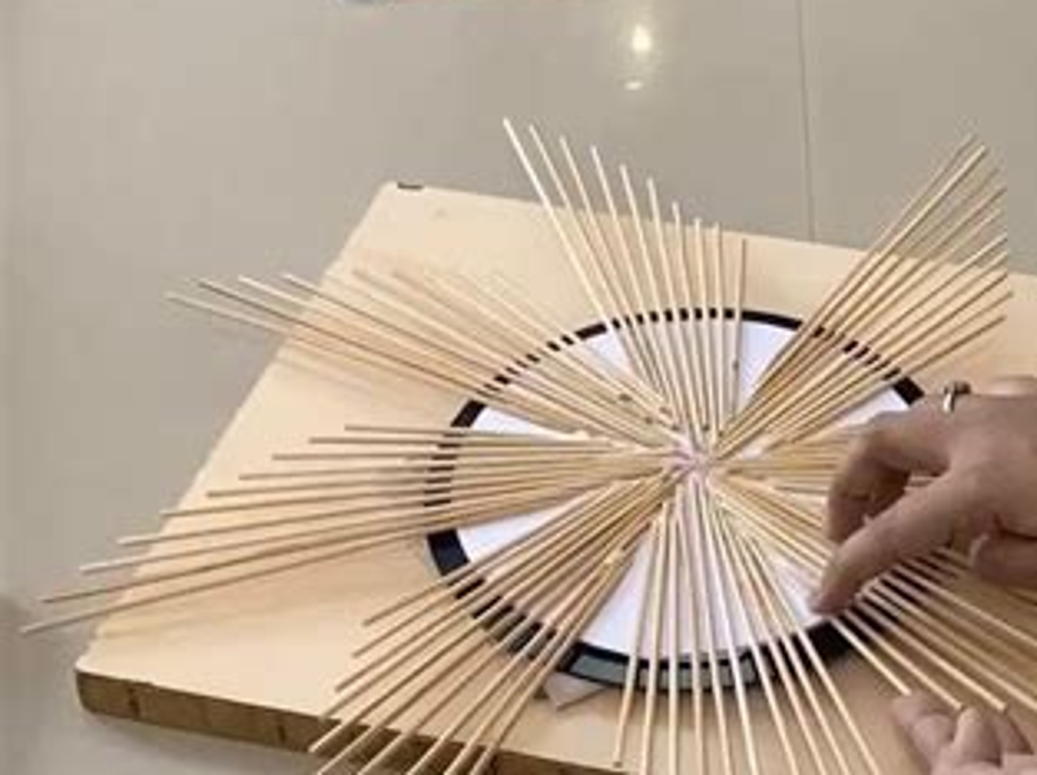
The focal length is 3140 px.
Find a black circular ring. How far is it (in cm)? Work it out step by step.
Position in the image: (598, 654)
Endpoints: (458, 594), (919, 399)
Apparent size = √((919 − 458)² + (594 − 399)²) = 501 px
Actual size ≈ 20.9 cm
Distance = focal length × actual size / apparent size = 3140 × 20.9 / 501 = 131.0 cm
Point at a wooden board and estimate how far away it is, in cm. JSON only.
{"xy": [545, 753], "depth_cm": 128.4}
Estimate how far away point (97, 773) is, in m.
1.309
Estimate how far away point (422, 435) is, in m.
1.389
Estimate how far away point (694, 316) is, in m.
1.442
